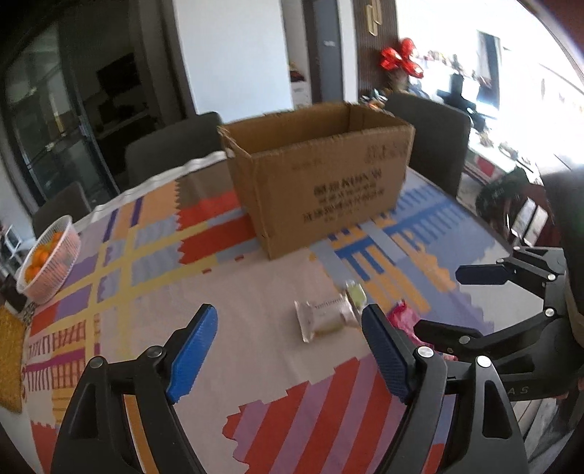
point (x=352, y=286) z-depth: 0.251 meters
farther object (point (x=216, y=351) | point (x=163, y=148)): Point (x=163, y=148)
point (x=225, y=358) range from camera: 0.215 meters
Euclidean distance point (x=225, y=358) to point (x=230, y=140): 0.240 meters
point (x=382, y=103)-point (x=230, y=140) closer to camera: Point (x=230, y=140)
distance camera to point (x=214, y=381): 0.198 meters
